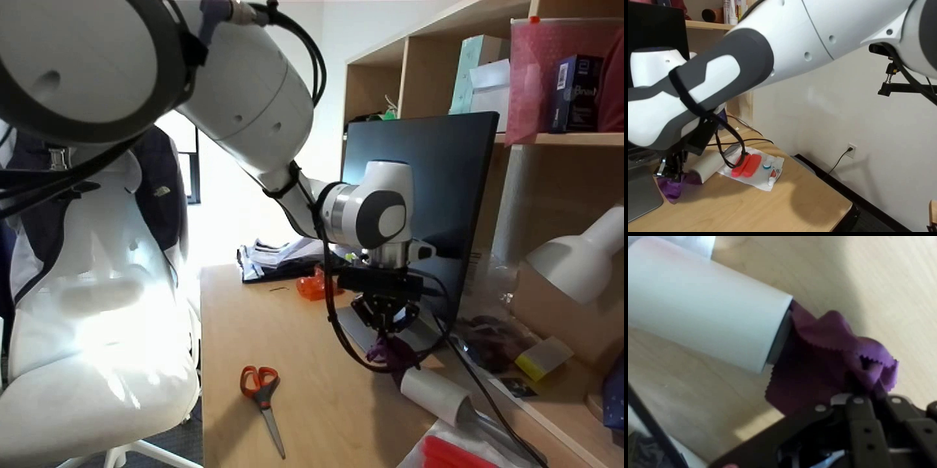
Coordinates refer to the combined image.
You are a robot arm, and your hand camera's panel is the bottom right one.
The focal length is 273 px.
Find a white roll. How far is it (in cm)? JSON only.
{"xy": [701, 303], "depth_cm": 17.3}
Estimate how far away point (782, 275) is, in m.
0.224
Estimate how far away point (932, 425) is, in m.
0.101
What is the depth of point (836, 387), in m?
0.170
